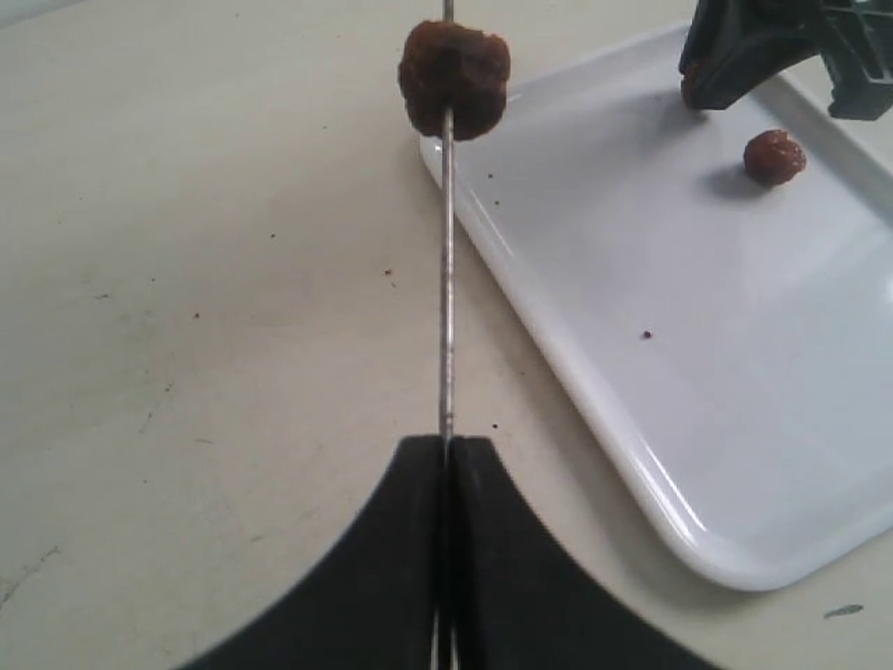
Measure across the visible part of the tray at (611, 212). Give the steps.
Actual span: about 25.6 cm
Opposite edges: (587, 60), (885, 528)
Apparent span = sqrt((885 - 587)^2 + (528 - 60)^2) = 555 px
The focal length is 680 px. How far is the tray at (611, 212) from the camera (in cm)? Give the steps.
Distance = focal length * actual span / apparent span = 680 * 25.6 / 555 = 31.4 cm
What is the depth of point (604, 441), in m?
0.258
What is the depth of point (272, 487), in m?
0.261
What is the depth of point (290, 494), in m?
0.259
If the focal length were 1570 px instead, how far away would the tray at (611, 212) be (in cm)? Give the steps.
Distance = focal length * actual span / apparent span = 1570 * 25.6 / 555 = 72.4 cm
